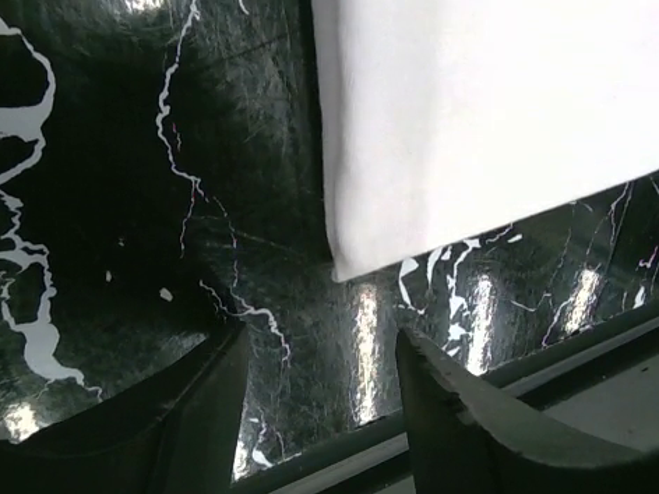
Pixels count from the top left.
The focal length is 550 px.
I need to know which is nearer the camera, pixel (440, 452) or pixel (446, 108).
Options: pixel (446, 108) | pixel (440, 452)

pixel (440, 452)

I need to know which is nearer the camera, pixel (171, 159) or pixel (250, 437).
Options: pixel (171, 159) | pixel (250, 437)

pixel (171, 159)

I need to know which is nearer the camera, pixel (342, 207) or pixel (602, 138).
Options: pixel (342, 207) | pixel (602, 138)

pixel (342, 207)

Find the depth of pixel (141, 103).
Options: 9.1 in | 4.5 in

4.5 in

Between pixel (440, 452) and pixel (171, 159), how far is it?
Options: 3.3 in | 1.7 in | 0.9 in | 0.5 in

3.3 in

